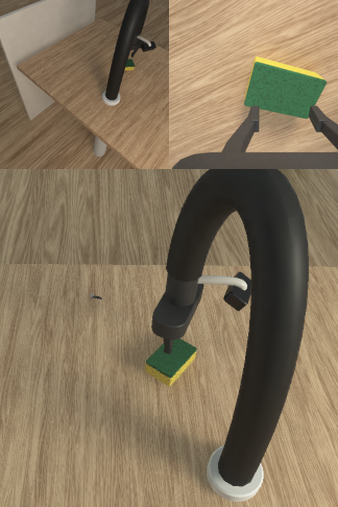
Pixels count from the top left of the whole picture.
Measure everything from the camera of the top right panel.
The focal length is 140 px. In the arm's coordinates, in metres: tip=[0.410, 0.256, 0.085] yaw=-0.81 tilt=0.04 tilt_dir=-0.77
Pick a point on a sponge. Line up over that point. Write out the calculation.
Sponge: at (283, 88)
Spot straight below the gripper: (279, 96)
Gap right in the image: about 0.004 m
Gap up in the image: about 0.011 m
Image right, in the arm's axes = (cos(yaw), sin(yaw)) = (cos(-0.81), sin(-0.81)) = (0.689, -0.724)
Image up, in the arm's axes = (-sin(yaw), cos(yaw)) = (0.724, 0.689)
Move = gap right * image right + gap up * image up = 0.004 * (0.689, -0.724) + 0.011 * (0.724, 0.689) = (0.011, 0.005) m
Target = tip + move = (0.410, 0.256) + (0.011, 0.005) = (0.421, 0.261) m
Distance to move = sqrt(0.011^2 + 0.005^2) = 0.012 m
Already lined up (within 0.02 m)? 0.012 < 0.02, so yes
